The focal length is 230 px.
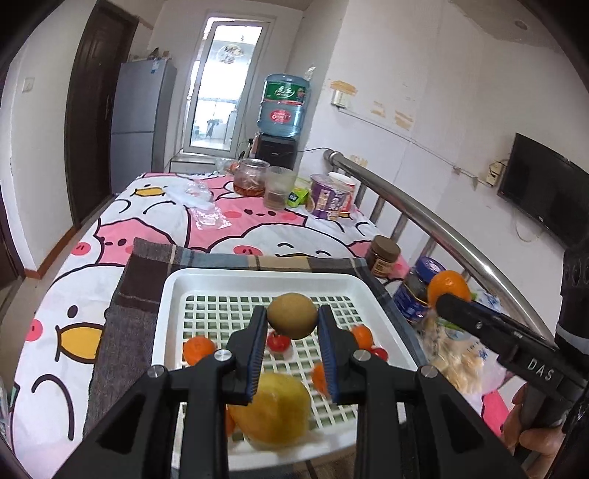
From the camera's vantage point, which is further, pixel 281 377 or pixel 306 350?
pixel 306 350

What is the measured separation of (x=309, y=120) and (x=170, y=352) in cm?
122.5

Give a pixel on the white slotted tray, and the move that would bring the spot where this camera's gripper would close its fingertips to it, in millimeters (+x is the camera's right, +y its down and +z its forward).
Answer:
(228, 282), offset (-90, 6, 187)

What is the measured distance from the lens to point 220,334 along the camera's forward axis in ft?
0.853

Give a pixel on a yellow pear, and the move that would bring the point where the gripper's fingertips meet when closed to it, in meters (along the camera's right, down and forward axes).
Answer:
(274, 410), offset (-0.012, 0.085, 0.013)

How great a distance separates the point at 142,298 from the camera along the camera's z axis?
0.272 meters

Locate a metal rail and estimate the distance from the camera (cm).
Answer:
(423, 210), 56.9 cm

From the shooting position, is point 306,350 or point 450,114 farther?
point 450,114

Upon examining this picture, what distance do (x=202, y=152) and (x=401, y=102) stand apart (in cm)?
248.3

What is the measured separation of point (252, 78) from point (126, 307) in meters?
2.879

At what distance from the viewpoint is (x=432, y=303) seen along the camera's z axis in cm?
14.7

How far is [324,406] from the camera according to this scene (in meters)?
0.210

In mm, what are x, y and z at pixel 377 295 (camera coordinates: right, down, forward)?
(167, 80, 408)

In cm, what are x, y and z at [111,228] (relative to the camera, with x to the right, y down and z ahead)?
(-39.3, -5.6, 38.0)

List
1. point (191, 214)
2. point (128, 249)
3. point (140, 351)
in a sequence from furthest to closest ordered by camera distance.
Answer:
point (191, 214) > point (128, 249) > point (140, 351)

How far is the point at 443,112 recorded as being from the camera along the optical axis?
42.10 inches

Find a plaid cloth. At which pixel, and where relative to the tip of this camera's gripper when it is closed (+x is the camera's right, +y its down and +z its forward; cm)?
[147,272], offset (-23.4, -0.4, 18.3)

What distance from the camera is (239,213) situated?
563 mm

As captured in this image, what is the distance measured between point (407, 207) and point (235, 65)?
2.810m

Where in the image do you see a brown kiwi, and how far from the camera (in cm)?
[292,314], 11.0 cm

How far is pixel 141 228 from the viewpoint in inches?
16.07

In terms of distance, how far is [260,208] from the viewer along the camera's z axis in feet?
2.016
